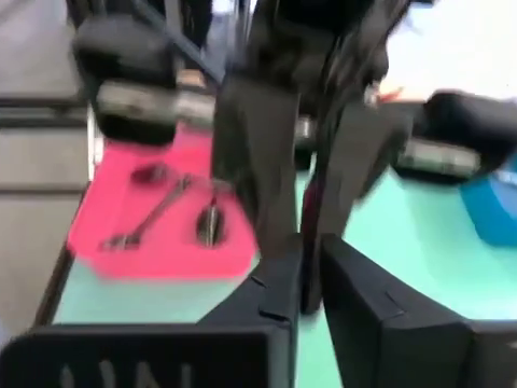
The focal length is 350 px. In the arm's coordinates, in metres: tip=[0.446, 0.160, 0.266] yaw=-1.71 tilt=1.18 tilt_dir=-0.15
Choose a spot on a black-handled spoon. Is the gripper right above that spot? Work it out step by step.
Black-handled spoon: pixel (311, 210)
Where the gripper would land: below the picture
Gap right in the picture: about -0.001 m
Gap up in the picture: about 0.019 m
Picture right, in the arm's axes = (cos(yaw), sin(yaw)) = (cos(-1.71), sin(-1.71)) = (-0.139, -0.990)
Picture up, in the arm's axes = (-sin(yaw), cos(yaw)) = (0.990, -0.139)
Move = gap right * picture right + gap up * picture up = -0.001 * (-0.139, -0.990) + 0.019 * (0.990, -0.139) = (0.019, -0.002) m
Target = tip + move = (0.446, 0.160) + (0.019, -0.002) = (0.465, 0.158) m
Distance to move = sqrt(0.019^2 + (-0.002)^2) = 0.019 m
Lined up (within 0.02 m)? 0.019 < 0.02, so yes
